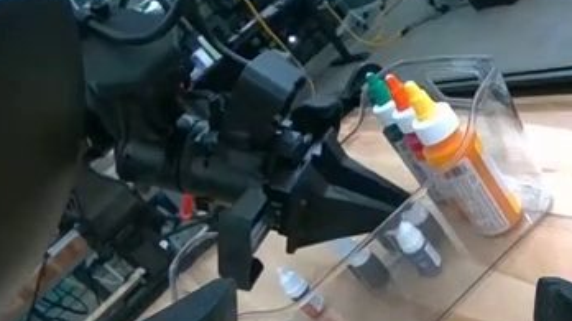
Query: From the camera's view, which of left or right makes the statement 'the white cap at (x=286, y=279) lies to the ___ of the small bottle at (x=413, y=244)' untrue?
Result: right
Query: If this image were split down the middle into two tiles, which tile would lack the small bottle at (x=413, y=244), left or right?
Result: left
